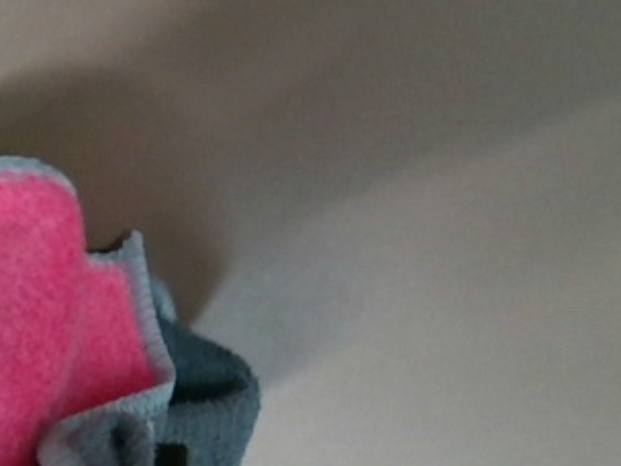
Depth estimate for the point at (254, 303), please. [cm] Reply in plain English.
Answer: From the lens, the point at (254, 303) is about 23.7 cm away.
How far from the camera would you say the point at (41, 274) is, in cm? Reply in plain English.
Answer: The camera sees the point at (41, 274) at a depth of 16.5 cm.
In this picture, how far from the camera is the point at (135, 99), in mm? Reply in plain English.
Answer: The distance from the camera to the point at (135, 99) is 183 mm.
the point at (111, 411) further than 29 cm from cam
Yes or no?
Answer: no
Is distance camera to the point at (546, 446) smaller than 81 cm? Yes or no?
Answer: yes
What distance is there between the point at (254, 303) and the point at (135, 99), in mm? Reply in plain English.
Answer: Straight-line distance, the point at (254, 303) to the point at (135, 99): 79 mm.
